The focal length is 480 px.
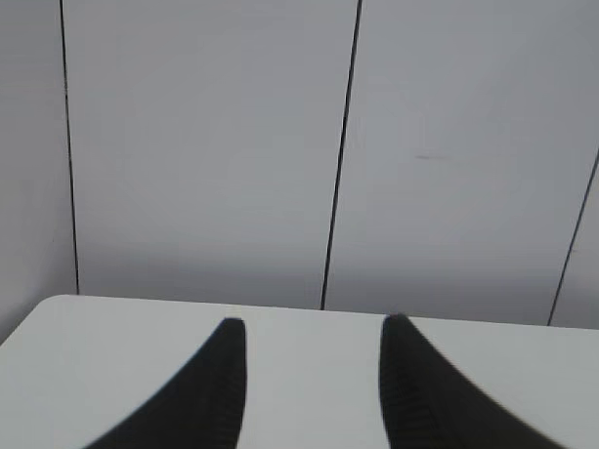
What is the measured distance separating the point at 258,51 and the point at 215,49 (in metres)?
0.058

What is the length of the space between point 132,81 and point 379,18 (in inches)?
13.68

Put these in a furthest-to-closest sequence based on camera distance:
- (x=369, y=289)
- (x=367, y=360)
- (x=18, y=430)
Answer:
(x=369, y=289) > (x=367, y=360) > (x=18, y=430)

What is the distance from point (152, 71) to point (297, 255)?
1.123 ft

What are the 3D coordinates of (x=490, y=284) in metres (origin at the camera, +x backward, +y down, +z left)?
(-0.797, 0.099, -0.314)

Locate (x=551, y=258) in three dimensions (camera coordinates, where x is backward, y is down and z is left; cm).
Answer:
(-78.4, 5.4, -40.9)

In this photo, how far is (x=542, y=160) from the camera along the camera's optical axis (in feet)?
2.358

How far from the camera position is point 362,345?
25.28 inches

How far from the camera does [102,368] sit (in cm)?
54.8

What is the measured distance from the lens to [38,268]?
0.668 meters

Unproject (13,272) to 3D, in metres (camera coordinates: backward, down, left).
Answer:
(-0.617, 0.061, 0.361)

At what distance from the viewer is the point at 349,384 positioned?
0.567 metres

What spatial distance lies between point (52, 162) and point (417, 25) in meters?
0.532

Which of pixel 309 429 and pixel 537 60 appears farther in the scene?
pixel 537 60

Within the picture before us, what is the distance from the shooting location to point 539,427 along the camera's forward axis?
0.538m

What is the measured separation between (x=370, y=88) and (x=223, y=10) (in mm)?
224

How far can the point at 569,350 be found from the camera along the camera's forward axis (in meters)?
0.683

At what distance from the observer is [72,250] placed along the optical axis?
749 millimetres

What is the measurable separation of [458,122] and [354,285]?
30.0 centimetres

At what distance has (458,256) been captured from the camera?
2.549 feet

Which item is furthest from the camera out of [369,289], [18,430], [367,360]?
[369,289]
